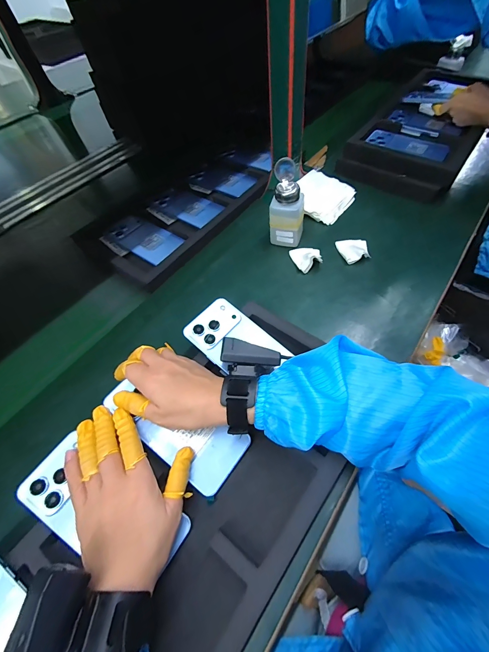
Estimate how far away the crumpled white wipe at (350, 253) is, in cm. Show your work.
Edges: (336, 248), (368, 248)
Physical size across the line of sight ≈ 5.4 cm
Size in the image = 368 - 336 = 32 px
Focal length ≈ 290 px
Depth = focal length · physical size / size in the image = 290 · 5.4 / 32 = 48.9 cm
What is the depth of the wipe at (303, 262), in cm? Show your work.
Edges: (291, 260), (322, 260)
Physical size across the line of sight ≈ 5.3 cm
Size in the image = 322 - 291 = 31 px
Depth = focal length · physical size / size in the image = 290 · 5.3 / 31 = 49.6 cm
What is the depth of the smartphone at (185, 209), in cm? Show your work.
Edges: (149, 204), (219, 213)
Physical size across the line of sight ≈ 14.6 cm
Size in the image = √((219 - 149)² + (213 - 204)²) = 71 px
Depth = focal length · physical size / size in the image = 290 · 14.6 / 71 = 59.6 cm
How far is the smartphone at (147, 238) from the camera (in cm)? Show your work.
Edges: (100, 238), (183, 241)
Physical size across the line of sight ≈ 15.9 cm
Size in the image = √((183 - 100)² + (241 - 238)²) = 83 px
Depth = focal length · physical size / size in the image = 290 · 15.9 / 83 = 55.6 cm
